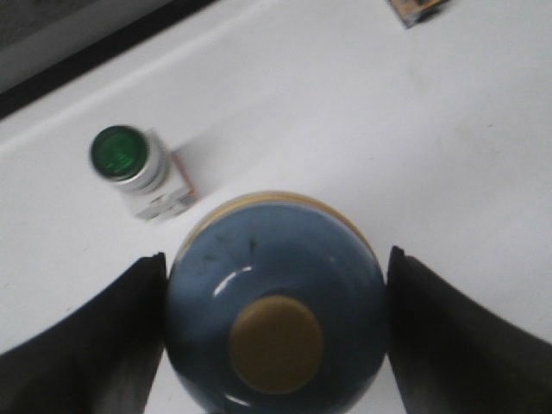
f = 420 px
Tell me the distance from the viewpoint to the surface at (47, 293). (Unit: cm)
approximately 24.9 centimetres
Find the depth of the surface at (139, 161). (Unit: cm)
approximately 18.6 centimetres
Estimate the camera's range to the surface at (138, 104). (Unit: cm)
approximately 27.5 centimetres
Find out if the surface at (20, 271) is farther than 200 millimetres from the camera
yes
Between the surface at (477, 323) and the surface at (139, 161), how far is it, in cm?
approximately 14.9 centimetres
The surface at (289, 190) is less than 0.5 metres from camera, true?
yes
